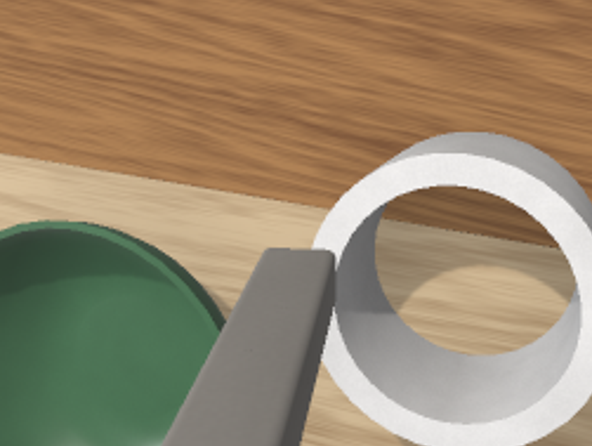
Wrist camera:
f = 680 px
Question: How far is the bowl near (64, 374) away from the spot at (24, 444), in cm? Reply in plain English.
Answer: Straight-line distance, the bowl near (64, 374) to the spot at (24, 444): 3.1 centimeters.

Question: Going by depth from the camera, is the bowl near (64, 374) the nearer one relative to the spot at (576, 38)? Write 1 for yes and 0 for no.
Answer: 0

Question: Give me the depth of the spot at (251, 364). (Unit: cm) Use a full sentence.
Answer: The camera is separated from the spot at (251, 364) by 7.6 centimeters.

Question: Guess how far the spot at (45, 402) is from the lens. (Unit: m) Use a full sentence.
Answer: The spot at (45, 402) lies at roughly 0.330 meters from the camera.

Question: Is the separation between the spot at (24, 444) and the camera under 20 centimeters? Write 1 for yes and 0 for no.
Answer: 0

